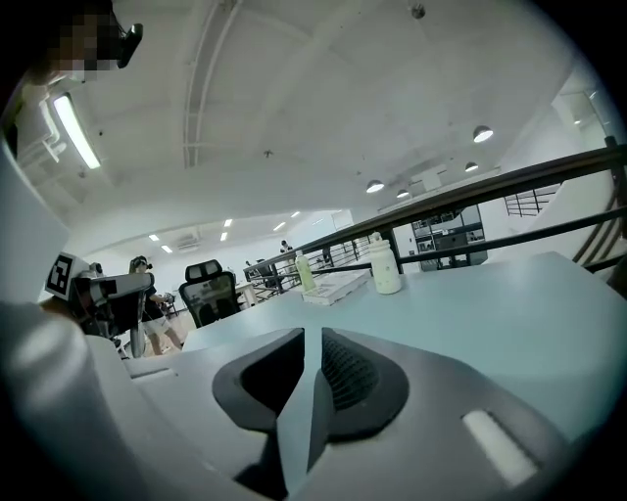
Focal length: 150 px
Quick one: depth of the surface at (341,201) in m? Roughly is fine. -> 5.1 meters
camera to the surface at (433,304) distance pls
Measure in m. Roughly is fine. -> 0.3 meters
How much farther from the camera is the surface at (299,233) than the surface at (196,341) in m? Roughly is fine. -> 6.7 meters
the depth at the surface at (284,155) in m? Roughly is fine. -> 3.3 meters
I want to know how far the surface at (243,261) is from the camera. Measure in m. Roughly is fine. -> 6.9 meters
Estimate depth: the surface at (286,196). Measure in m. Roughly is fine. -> 3.8 meters
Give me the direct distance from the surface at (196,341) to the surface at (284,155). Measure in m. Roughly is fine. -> 4.0 meters
